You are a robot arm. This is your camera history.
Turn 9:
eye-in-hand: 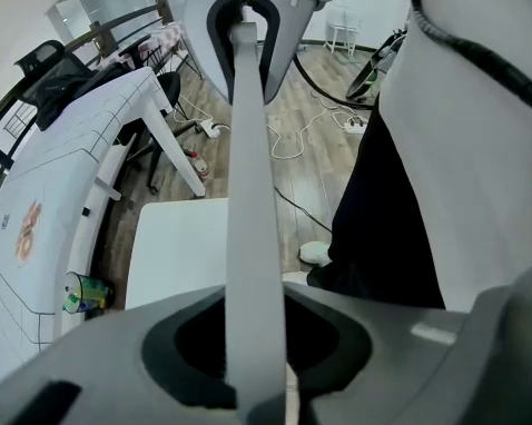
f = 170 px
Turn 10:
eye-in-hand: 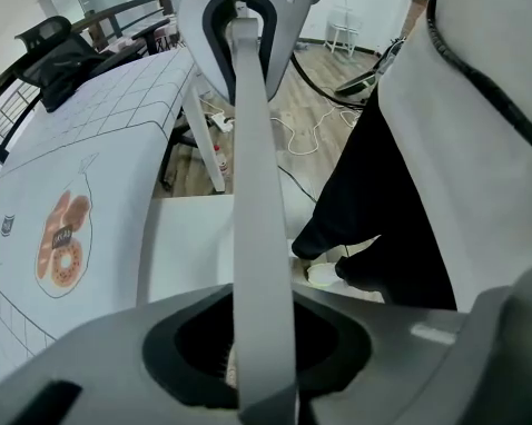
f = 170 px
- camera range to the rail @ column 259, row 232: 2.9 inches
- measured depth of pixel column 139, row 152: 6.8 inches
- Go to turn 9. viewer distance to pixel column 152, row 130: 20.1 inches
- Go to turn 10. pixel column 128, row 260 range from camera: 5.4 inches
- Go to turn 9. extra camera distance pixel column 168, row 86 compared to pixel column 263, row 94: 24.2 inches
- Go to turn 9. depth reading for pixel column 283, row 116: 51.4 inches
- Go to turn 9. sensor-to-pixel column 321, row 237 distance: 36.3 inches
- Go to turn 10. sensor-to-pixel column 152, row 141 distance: 7.4 inches
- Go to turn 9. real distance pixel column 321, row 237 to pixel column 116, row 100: 40.4 inches
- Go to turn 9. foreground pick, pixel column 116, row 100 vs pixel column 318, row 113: Pixel column 116, row 100
